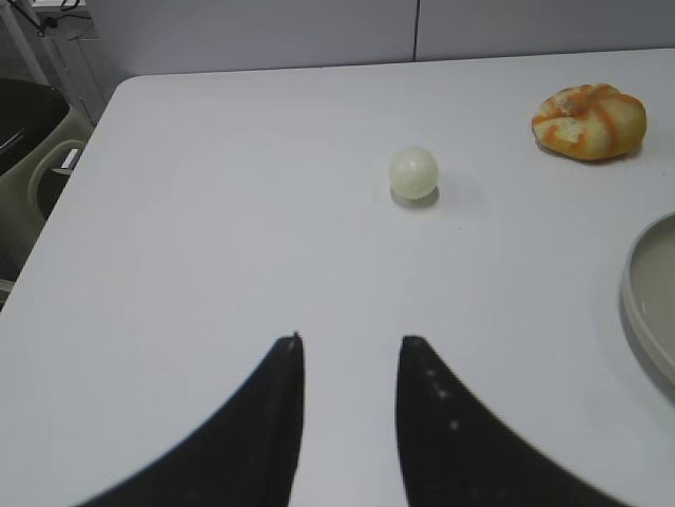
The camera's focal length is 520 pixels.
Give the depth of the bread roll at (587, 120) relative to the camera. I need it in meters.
About 0.483 m.

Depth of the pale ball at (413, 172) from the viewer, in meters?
About 0.448 m.

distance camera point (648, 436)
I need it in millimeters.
About 322 mm.

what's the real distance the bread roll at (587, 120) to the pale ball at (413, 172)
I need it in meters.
About 0.176 m.

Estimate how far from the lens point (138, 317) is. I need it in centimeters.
About 41.2 cm.

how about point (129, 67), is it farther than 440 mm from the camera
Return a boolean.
True

